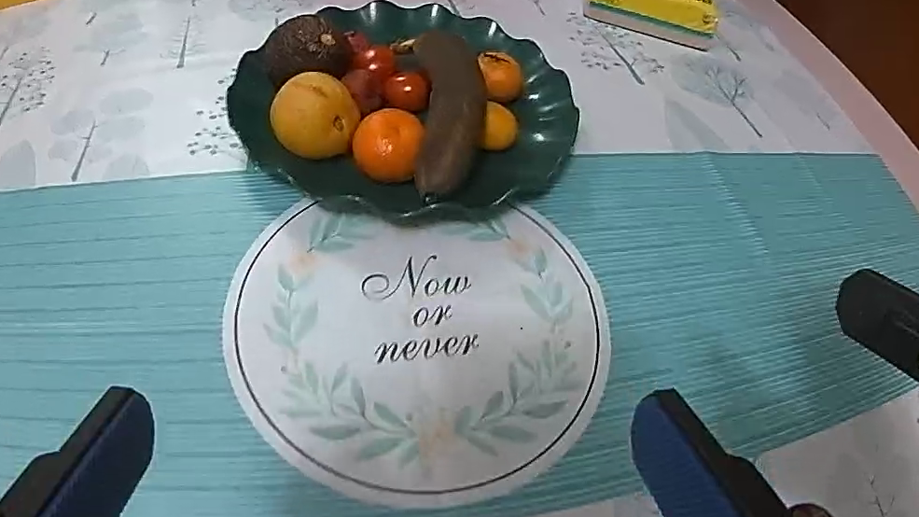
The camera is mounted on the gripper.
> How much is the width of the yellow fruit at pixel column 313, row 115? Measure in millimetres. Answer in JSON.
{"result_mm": 52}
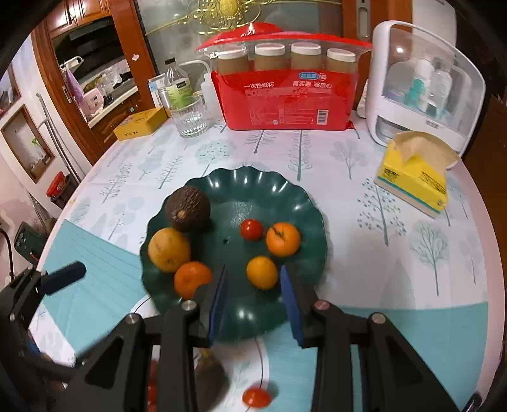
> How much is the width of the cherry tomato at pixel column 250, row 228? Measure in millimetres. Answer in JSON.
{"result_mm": 27}
